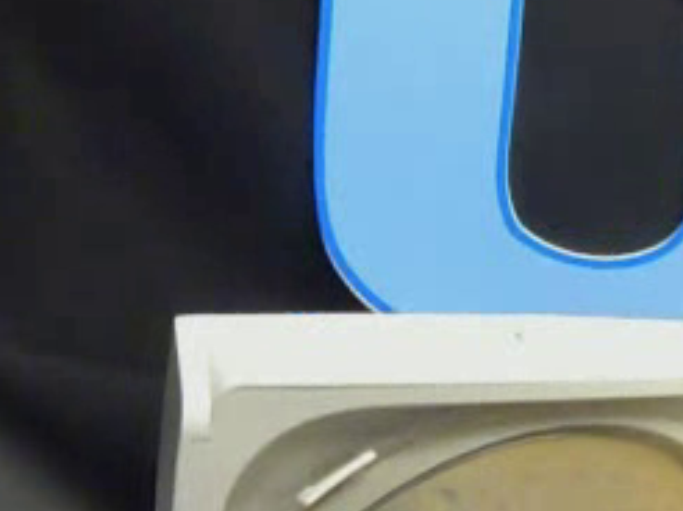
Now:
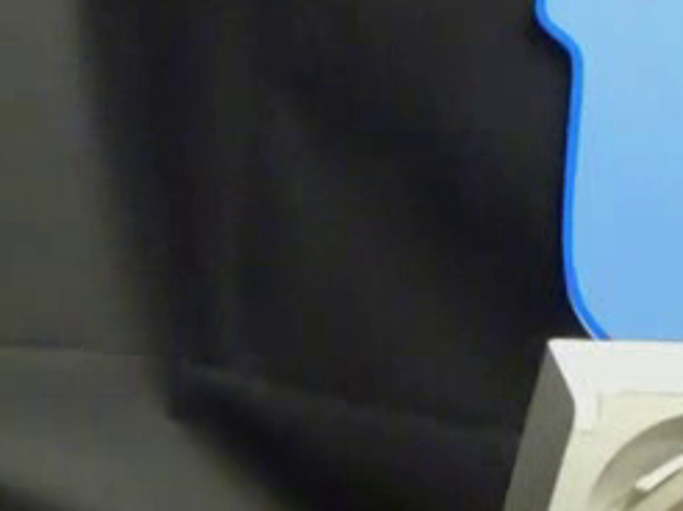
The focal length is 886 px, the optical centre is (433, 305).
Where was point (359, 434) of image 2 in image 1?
[117, 407]
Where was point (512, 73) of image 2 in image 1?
[257, 1]
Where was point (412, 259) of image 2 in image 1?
[156, 213]
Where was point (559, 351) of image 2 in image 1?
[192, 324]
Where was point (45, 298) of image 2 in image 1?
out of view
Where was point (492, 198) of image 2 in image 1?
[236, 142]
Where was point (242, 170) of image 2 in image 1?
out of view
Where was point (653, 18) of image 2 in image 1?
out of view
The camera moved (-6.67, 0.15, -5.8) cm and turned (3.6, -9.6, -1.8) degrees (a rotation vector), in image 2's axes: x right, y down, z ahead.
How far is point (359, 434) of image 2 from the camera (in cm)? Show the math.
Match in image 1: (117, 407)
Lens distortion: too large to triangulate
Depth ≈ 67.5 cm
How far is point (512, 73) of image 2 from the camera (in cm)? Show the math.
Match in image 1: (257, 1)
Lens distortion: too large to triangulate
Depth ≈ 56.3 cm
